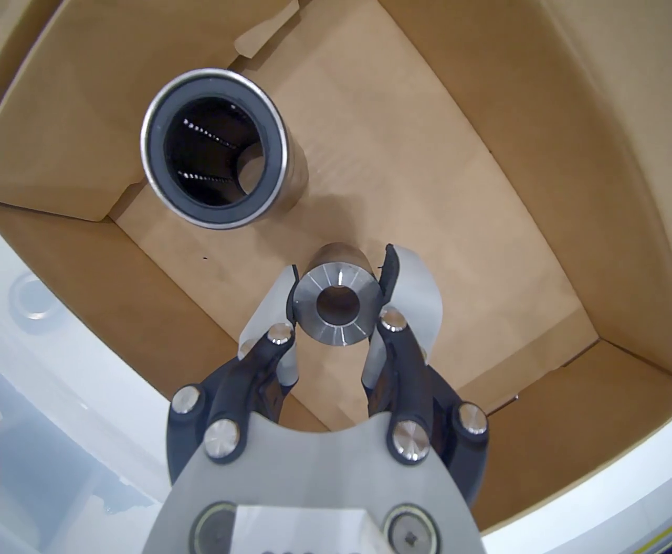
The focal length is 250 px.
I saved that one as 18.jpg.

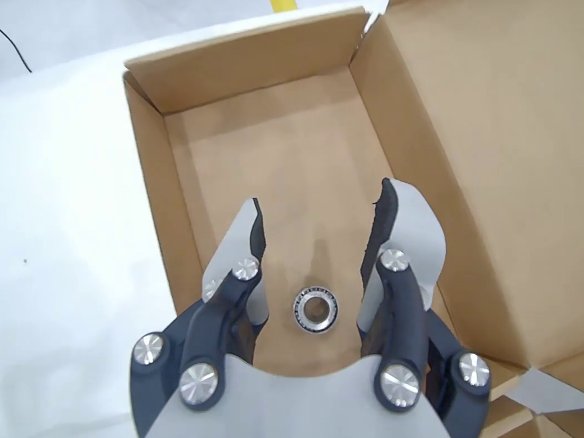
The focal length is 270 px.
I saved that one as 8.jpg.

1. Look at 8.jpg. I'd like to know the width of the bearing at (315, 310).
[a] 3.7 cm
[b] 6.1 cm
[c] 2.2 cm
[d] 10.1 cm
a
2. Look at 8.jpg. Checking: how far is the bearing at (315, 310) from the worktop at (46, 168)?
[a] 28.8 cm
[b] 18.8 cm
a
